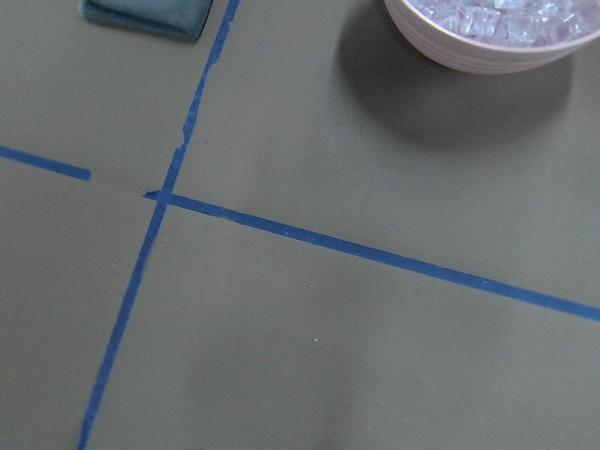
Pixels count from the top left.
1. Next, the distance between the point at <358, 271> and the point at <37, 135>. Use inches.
12.4 inches
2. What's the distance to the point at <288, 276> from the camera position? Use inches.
14.1 inches
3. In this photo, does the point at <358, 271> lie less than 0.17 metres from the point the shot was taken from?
no
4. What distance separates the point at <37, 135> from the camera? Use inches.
15.6 inches
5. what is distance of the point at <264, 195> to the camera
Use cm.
37.0 centimetres
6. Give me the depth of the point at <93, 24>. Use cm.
41.2 centimetres
